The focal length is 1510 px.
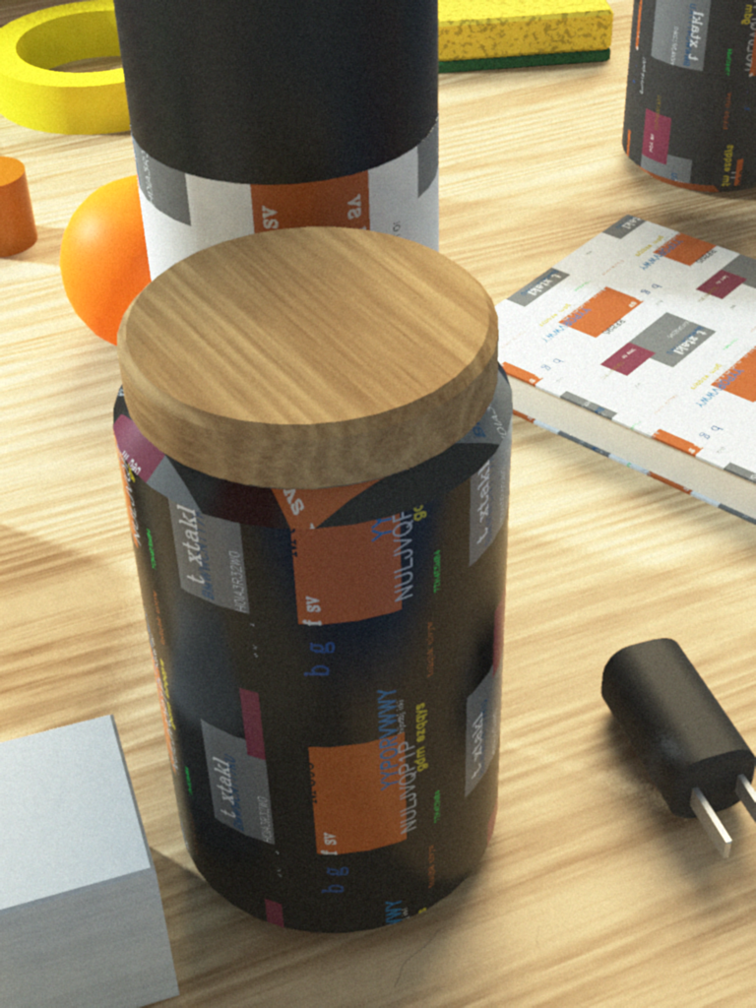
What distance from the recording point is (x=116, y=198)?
1.734 feet

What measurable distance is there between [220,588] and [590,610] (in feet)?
0.602

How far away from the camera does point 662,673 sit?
397mm

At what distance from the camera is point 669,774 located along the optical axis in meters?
0.379

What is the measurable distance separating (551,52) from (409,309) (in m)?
0.494

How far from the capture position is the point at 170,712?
13.29 inches

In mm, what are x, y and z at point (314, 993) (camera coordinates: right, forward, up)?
(-15, 352, -114)

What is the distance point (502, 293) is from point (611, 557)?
0.157 m

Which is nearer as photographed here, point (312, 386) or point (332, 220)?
point (312, 386)

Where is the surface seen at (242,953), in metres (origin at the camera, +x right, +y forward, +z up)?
(-0.032, 0.361, -0.108)

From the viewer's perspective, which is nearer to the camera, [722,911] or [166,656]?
[166,656]

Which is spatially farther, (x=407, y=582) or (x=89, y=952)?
(x=89, y=952)

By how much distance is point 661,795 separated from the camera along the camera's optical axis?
15.26 inches

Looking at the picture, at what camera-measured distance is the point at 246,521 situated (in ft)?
0.916

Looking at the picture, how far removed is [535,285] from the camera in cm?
56.0

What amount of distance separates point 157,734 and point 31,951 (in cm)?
9.7

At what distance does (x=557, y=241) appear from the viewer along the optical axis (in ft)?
2.027
